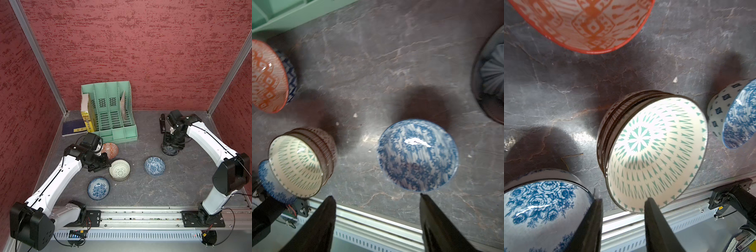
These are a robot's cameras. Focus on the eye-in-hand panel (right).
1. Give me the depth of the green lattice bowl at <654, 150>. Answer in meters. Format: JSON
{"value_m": 0.191}
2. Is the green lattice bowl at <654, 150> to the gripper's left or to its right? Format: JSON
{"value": "right"}
